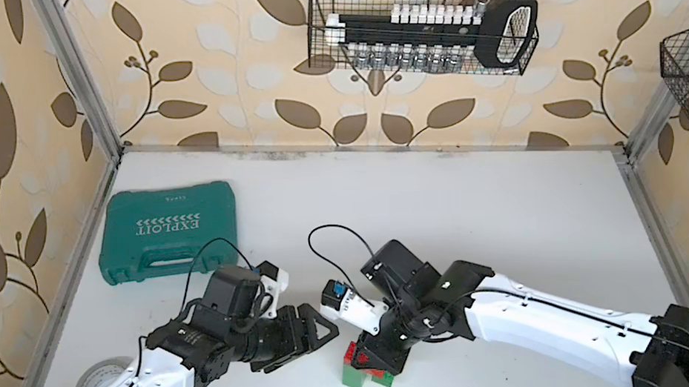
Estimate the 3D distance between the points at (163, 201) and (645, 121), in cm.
103.1
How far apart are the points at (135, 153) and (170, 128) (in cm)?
10.4
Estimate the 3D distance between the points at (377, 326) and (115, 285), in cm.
53.2
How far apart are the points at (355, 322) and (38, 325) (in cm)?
63.8
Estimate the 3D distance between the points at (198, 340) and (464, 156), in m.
0.795
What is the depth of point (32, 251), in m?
0.965
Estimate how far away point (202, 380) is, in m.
0.606
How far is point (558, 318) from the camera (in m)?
0.542
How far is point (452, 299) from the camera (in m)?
0.604
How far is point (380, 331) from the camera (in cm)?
74.4
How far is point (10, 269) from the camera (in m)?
0.899
